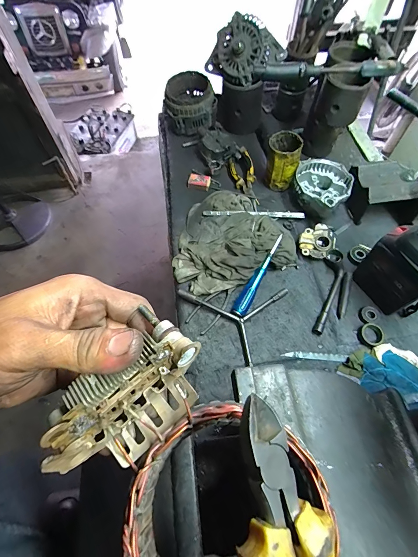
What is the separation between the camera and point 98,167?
208.0 cm

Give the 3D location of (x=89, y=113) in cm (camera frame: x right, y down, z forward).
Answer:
(-97.8, -135.6, 236.8)

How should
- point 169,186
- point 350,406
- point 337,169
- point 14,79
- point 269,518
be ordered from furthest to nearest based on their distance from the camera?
point 14,79
point 169,186
point 337,169
point 350,406
point 269,518

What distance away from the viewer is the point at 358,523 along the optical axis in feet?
0.668

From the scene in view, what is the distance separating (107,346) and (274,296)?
1.503ft

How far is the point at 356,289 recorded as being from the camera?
1.951 feet

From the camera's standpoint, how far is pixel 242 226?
2.139 feet

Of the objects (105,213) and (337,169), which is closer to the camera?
(337,169)

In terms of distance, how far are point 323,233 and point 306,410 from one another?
0.466m

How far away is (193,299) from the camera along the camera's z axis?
21.99 inches

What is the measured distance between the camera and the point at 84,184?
1969mm

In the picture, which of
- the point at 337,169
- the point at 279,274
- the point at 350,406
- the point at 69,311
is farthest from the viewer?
the point at 337,169

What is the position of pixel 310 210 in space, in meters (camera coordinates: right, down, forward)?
(0.241, -0.160, 0.685)

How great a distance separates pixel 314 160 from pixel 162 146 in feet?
1.469

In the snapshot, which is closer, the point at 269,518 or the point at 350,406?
the point at 269,518

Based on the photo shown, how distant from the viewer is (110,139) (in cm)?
226.6

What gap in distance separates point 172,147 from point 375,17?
1.892ft

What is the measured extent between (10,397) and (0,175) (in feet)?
6.870

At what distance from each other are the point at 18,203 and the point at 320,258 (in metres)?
1.996

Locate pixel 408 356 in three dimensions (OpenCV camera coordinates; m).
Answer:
(0.361, 0.141, 0.521)

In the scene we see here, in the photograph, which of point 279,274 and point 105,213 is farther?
point 105,213

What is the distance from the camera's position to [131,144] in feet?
7.957

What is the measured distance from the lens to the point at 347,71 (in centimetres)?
55.7
